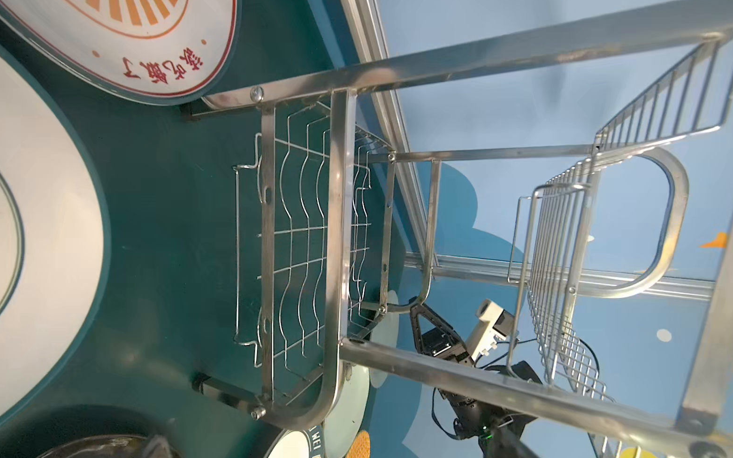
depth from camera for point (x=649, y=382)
Close to 72 cm.

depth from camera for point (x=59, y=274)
Close to 16 cm.

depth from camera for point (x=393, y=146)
Close to 51 cm.

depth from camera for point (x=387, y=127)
Close to 49 cm.

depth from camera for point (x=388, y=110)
Close to 47 cm.

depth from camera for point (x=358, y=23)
Close to 36 cm.

